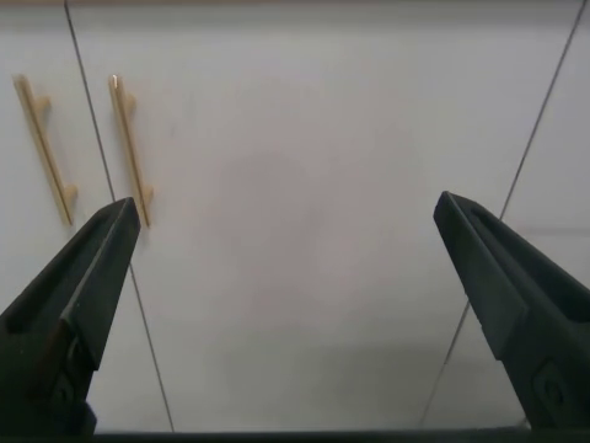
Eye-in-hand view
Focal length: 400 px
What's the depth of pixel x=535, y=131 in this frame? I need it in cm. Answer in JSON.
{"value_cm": 37}
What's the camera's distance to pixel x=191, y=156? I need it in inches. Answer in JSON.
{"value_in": 15}
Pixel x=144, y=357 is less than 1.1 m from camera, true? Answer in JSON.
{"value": true}
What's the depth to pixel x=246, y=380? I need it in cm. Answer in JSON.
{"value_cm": 59}
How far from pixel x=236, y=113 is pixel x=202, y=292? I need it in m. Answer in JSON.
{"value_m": 0.23}
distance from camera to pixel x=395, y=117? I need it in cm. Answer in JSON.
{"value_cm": 36}
